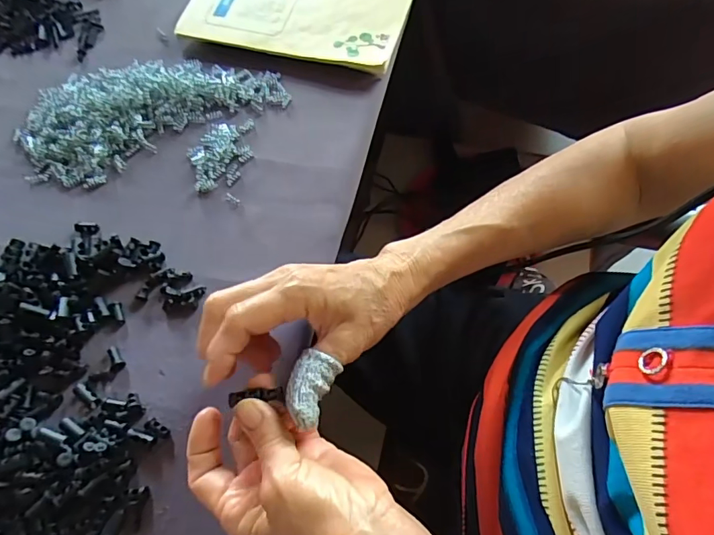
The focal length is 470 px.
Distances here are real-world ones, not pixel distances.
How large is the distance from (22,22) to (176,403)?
43.4 cm

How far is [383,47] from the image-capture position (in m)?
0.436

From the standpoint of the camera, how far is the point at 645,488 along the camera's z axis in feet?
0.627

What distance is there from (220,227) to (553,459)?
0.966 ft

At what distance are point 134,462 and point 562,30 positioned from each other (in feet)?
1.889

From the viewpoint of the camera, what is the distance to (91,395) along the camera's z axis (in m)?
0.336

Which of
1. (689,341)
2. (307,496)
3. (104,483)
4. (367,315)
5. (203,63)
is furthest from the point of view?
(203,63)

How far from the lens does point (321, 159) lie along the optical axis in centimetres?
40.5

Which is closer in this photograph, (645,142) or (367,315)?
(367,315)

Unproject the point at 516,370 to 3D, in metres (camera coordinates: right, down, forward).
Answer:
(0.120, 0.077, 0.332)

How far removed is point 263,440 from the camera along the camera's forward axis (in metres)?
0.256

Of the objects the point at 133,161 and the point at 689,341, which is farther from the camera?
the point at 133,161

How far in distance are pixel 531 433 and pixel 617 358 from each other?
0.078 m

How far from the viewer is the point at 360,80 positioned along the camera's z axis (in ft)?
1.436

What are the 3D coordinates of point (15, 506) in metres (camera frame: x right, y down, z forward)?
(-0.207, 0.149, 0.312)

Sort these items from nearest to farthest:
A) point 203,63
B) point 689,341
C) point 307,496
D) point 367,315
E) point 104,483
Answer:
point 689,341, point 307,496, point 367,315, point 104,483, point 203,63

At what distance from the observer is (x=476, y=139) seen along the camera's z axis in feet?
2.682

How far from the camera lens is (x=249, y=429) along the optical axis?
0.267 m

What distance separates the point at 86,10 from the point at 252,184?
0.946 feet

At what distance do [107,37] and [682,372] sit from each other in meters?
0.566

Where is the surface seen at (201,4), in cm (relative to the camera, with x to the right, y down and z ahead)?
(-15.0, -26.3, 50.2)

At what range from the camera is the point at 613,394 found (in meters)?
0.223

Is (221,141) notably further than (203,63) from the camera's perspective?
No
